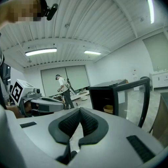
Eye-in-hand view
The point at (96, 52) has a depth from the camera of 2.54 m.
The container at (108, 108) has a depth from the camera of 0.65 m.
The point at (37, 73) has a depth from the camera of 2.46 m.
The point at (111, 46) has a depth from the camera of 2.66 m.
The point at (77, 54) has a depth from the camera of 3.01 m.
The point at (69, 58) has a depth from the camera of 3.26 m.
